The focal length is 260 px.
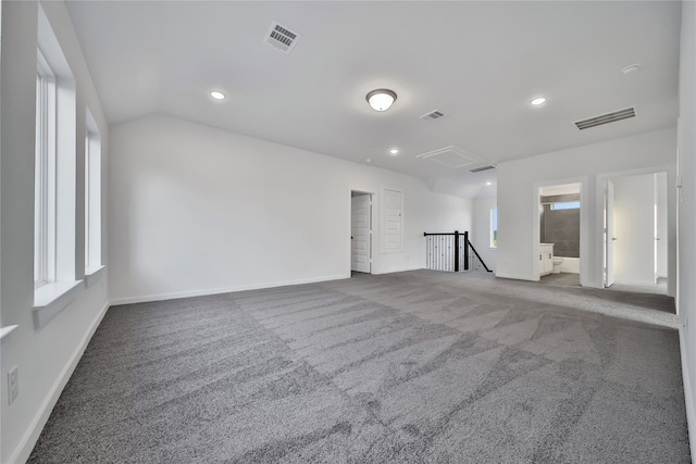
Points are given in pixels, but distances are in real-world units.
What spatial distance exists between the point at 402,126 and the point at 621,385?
3714mm

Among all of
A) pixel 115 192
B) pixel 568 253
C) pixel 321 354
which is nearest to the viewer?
pixel 321 354

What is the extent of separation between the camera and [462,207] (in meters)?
9.17

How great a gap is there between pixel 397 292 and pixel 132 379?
3429 millimetres

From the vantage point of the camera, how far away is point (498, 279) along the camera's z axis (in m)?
5.57

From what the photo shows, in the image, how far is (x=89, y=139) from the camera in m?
2.97

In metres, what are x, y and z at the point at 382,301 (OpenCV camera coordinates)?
(0.49, 1.00, 3.72)

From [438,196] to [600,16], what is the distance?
6.28 metres

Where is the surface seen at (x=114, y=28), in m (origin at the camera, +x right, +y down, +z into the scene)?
(-1.86, -1.62, 2.07)

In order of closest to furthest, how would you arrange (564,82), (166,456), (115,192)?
(166,456) → (564,82) → (115,192)

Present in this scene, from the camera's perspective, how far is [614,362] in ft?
6.36

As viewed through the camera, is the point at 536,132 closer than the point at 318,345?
No

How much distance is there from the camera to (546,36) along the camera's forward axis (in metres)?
2.23

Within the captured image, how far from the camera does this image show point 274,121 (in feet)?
12.9

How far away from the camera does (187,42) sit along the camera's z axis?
2.34 m

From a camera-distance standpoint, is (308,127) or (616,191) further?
(616,191)

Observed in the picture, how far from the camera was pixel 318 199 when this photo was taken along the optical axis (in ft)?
17.7

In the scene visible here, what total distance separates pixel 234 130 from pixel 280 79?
1821 mm

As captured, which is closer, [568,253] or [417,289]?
[417,289]

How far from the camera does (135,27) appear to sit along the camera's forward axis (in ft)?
6.90

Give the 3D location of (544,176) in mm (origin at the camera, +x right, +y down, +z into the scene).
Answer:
(4005, -1132, 5281)

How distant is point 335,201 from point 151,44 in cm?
382

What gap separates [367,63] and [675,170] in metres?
5.11
